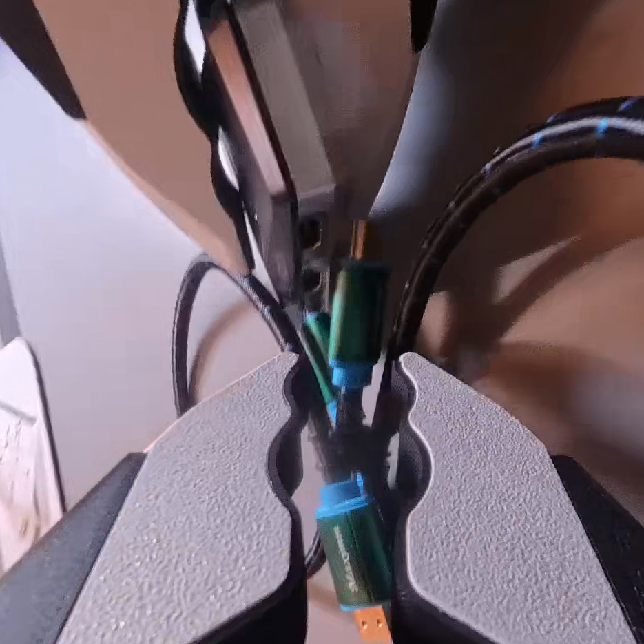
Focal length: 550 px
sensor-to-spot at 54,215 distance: 36.1 cm
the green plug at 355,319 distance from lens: 13.1 cm
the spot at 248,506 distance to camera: 8.1 cm
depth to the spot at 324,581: 19.9 cm
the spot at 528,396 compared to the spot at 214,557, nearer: the spot at 214,557
